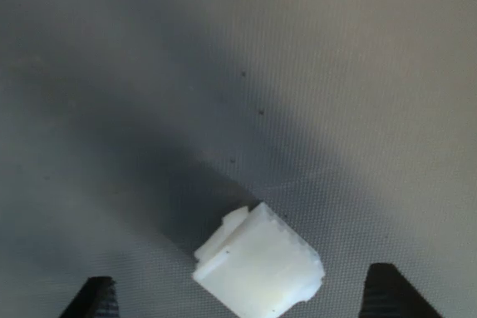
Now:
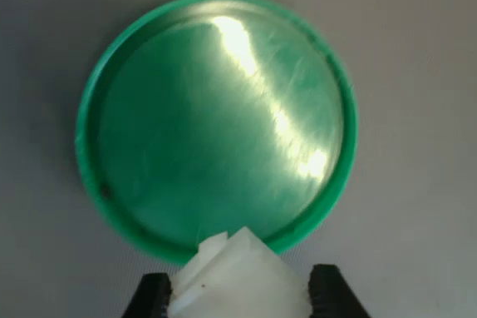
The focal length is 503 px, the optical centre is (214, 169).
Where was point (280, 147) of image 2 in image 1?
out of view
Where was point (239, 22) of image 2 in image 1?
out of view
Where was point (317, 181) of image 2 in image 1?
out of view
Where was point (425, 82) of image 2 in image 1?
out of view
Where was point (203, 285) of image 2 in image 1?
moved
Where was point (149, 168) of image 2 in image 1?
out of view
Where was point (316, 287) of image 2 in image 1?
on the gripper
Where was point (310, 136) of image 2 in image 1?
out of view
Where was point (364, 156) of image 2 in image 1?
out of view
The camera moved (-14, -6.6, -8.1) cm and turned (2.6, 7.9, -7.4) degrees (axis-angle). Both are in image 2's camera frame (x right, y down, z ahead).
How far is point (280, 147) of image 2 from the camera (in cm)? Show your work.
Match in image 1: out of view, so can't triangulate
Estimated depth ≈ 16.4 cm
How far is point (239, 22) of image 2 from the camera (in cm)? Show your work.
Match in image 1: out of view, so can't triangulate
Estimated depth ≈ 14.9 cm
